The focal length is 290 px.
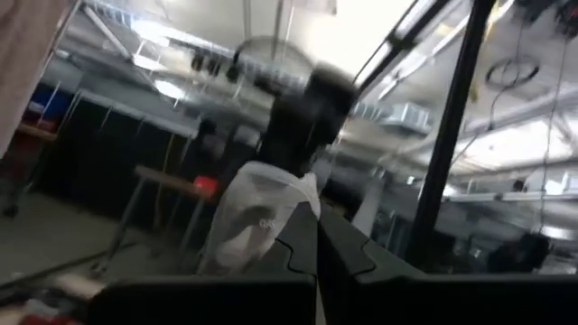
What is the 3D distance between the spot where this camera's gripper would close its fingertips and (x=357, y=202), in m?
0.189

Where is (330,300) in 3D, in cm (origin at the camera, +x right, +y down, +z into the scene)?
(1.0, 3.5, 7.5)

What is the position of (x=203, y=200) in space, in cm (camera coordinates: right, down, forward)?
(-79.8, 32.8, 267.4)

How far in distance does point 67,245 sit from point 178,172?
5.887 feet

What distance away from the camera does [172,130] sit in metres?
4.667

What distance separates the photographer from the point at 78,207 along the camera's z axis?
4166mm

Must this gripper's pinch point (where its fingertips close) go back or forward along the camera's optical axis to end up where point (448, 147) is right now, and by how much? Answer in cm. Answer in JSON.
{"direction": "forward", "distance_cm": 54.6}

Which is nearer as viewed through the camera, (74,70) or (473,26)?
(473,26)

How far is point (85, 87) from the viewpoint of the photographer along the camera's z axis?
4.591m

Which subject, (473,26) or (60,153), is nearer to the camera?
(473,26)

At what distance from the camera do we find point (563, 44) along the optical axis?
90.30 inches

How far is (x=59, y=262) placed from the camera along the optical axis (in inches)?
97.93

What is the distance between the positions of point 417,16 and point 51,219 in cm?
434.2

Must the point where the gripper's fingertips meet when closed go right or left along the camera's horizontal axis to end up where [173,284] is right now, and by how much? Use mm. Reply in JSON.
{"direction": "left", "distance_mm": 24}

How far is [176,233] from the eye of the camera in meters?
3.594

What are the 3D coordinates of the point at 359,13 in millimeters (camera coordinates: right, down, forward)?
(650, -1421, 2732)

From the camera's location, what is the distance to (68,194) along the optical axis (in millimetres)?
4173

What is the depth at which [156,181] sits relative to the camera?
2611 mm

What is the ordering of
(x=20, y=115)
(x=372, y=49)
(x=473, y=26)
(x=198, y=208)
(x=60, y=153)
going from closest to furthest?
(x=473, y=26), (x=20, y=115), (x=198, y=208), (x=372, y=49), (x=60, y=153)

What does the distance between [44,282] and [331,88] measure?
0.711 meters

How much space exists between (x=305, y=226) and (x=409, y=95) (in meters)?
4.049

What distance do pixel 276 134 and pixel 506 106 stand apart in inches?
144.58

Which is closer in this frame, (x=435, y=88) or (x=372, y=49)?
(x=372, y=49)

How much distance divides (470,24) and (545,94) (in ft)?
9.436

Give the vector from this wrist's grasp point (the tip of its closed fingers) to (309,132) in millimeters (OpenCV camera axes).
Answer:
(8, -52, 182)

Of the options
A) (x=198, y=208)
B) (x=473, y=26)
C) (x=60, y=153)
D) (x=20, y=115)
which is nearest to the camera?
(x=473, y=26)

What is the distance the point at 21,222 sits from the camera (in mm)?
3078
